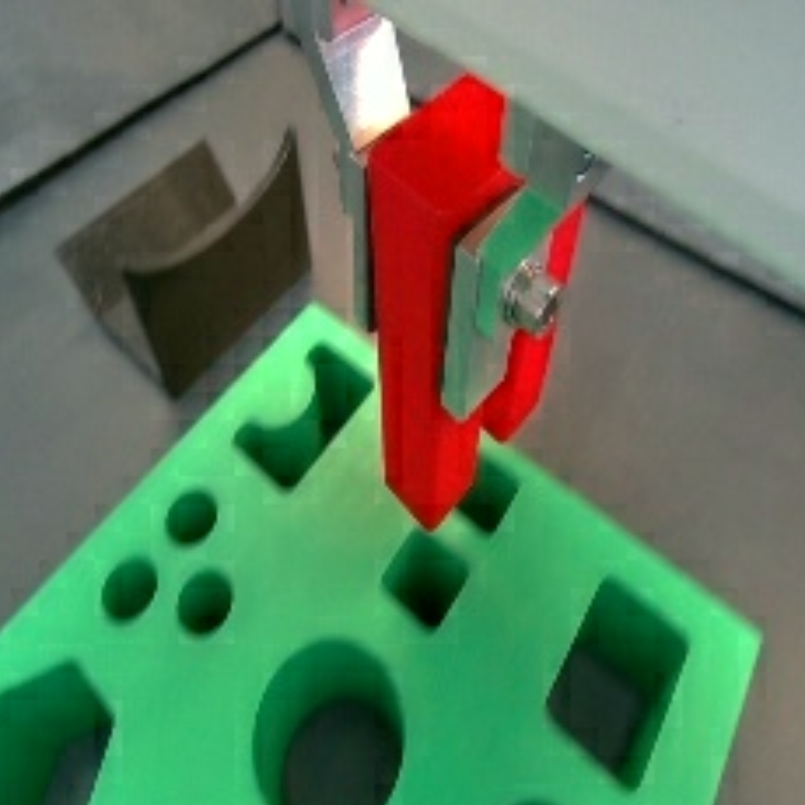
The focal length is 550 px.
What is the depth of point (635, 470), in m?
0.295
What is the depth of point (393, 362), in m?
0.155
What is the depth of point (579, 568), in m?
0.215
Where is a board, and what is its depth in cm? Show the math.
Location: (166, 705)
Opposite edges: (29, 600), (712, 600)
Size in the image = 712 − 29 = 683 px
Physical size ≈ 26.5 cm
Depth = focal length × physical size ÷ size in the image = 550 × 26.5 ÷ 683 = 21.3 cm
